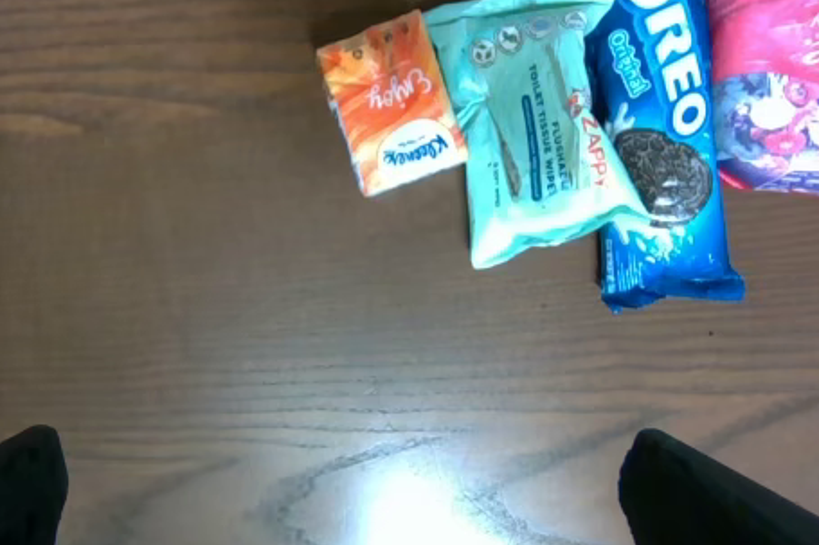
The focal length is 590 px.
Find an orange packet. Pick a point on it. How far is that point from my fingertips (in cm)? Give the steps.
Where the fingertips would meet: at (333, 462), depth: about 9.5 cm
Orange packet: at (389, 98), depth: about 27.0 cm
Forward = object depth - fingertip depth = 27.0 - 9.5 = 17.5 cm
Right of the fingertips: about 2.4 cm
Down from the fingertips: about -10.7 cm
Distance = sqrt(forward^2 + right^2 + down^2) = sqrt(17.5^2 + 2.4^2 + (-10.7)^2) = 20.7 cm
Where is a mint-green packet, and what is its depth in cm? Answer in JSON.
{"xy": [548, 182], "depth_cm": 25.8}
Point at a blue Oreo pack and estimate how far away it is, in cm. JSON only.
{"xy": [648, 44], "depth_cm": 25.5}
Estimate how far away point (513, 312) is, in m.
0.300
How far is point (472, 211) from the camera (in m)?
0.281
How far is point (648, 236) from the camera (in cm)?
26.5
